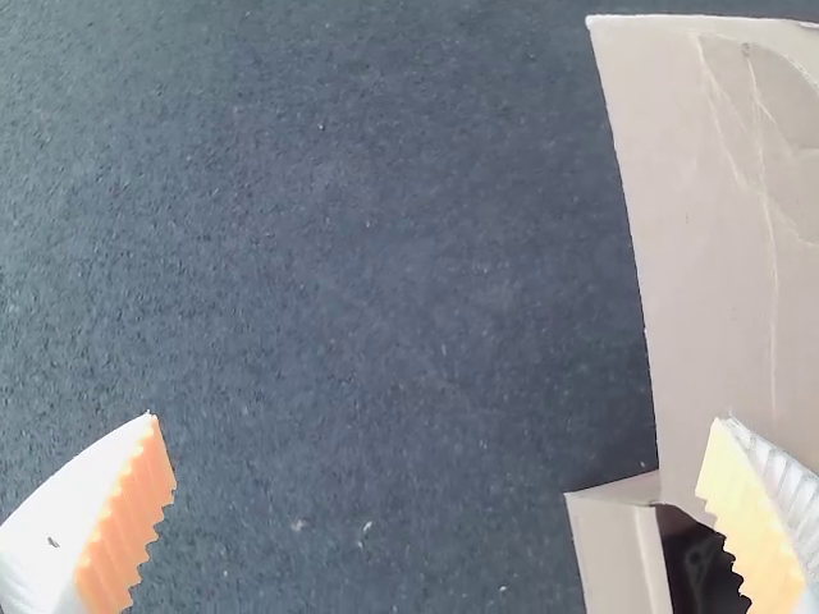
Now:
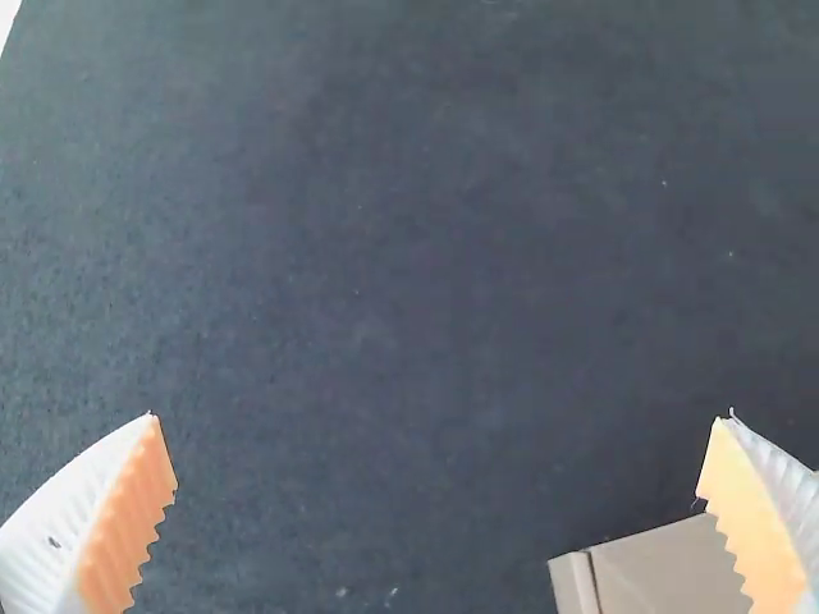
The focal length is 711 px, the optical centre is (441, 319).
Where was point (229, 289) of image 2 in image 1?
[159, 124]
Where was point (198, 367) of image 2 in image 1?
[114, 224]
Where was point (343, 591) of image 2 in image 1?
[292, 528]
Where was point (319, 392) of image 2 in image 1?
[266, 254]
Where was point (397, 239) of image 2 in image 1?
[378, 63]
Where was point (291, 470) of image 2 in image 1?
[225, 360]
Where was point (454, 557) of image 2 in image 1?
[441, 485]
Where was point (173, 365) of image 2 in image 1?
[84, 222]
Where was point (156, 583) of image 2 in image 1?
hidden
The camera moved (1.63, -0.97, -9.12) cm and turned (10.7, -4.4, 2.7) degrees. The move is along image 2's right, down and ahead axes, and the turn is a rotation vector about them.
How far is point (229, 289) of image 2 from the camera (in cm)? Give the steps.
Match in image 1: (159, 124)
Lens distortion: too large to triangulate
Estimated depth ≈ 38.9 cm
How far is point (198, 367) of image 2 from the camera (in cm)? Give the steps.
Match in image 1: (114, 224)
Lens distortion: too large to triangulate
Estimated depth ≈ 37.1 cm
